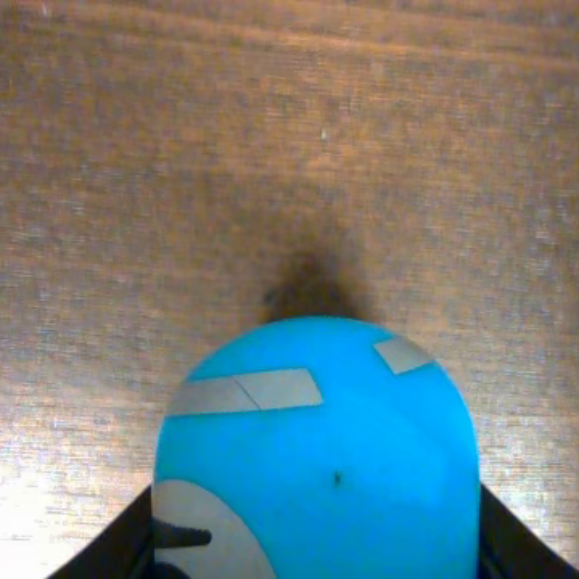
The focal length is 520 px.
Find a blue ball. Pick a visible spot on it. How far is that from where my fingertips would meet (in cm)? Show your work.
Where the fingertips would meet: pixel (315, 475), depth ≈ 9.5 cm
Blue ball: pixel (316, 472), depth ≈ 6.3 cm
Ahead = object depth - fingertip depth = 6.3 - 9.5 = -3.2 cm
Right of the fingertips ≈ 0.0 cm
Down from the fingertips ≈ -1.2 cm
Straight-line distance = √(ahead² + right² + down²) = √((-3.2)² + 0.0² + (-1.2)²) = 3.4 cm
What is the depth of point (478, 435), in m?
0.12
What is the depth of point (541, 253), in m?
0.11
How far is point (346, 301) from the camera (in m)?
0.12
